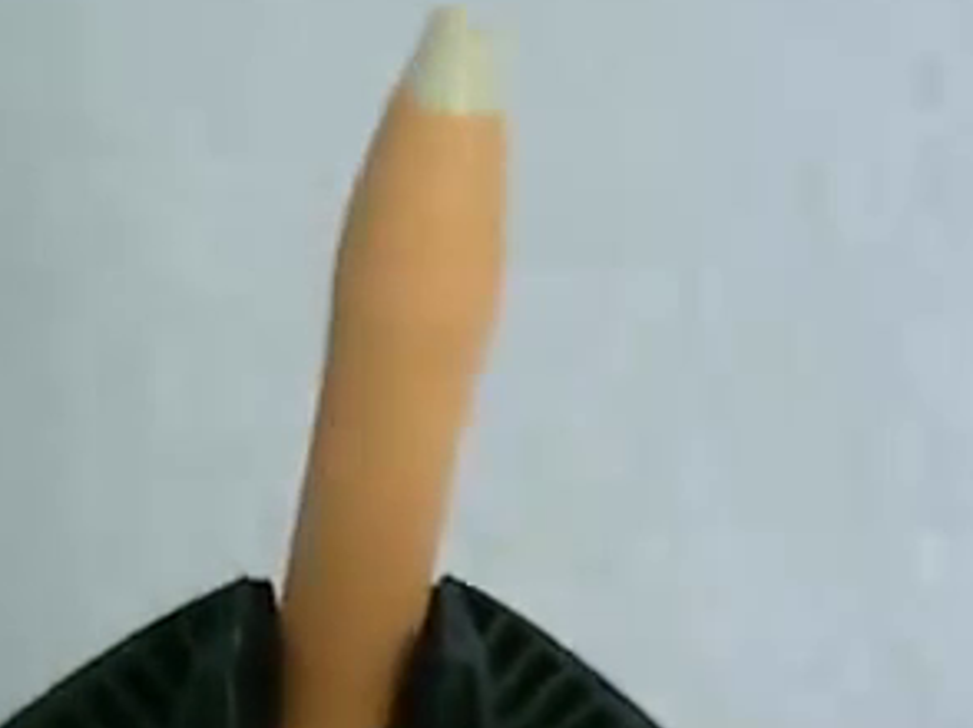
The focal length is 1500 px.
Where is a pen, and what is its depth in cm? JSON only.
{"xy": [378, 431], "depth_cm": 12.2}
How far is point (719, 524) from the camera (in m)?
0.242
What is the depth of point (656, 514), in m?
0.243
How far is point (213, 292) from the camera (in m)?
0.250
